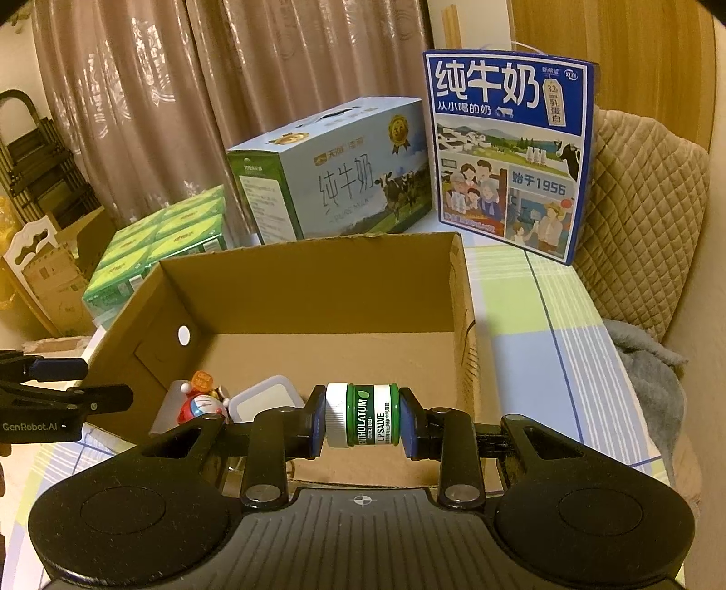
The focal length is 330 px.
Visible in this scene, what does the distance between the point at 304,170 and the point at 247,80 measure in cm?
105.8

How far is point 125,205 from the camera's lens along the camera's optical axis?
4.592ft

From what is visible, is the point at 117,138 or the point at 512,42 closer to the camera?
the point at 512,42

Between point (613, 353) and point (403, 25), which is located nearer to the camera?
point (613, 353)

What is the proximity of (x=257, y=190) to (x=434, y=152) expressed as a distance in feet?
0.84

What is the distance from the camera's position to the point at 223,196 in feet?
1.79

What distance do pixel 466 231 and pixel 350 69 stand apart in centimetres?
92.7

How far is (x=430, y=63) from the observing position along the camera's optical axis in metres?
0.35

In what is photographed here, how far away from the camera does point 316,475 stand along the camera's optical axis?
0.28 m

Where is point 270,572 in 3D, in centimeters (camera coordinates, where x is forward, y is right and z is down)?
(3.8, -1.3, 3.8)

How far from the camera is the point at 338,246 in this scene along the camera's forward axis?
0.994ft

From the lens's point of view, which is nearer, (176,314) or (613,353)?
(613,353)

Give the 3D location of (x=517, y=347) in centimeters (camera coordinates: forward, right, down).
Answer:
(33.6, 16.6, 3.5)

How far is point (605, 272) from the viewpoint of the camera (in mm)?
515

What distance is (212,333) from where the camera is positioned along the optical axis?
425 millimetres

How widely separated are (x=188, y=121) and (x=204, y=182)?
1.017 feet

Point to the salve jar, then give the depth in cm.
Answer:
(363, 415), 12.3 cm

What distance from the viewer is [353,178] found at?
1.320ft
